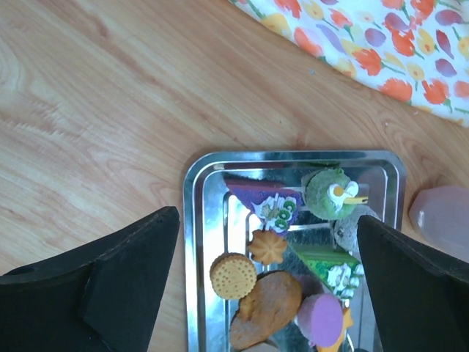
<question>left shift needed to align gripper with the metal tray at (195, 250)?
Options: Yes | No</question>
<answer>Yes</answer>
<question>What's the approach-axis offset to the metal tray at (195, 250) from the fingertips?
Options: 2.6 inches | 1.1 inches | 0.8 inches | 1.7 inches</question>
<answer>2.6 inches</answer>
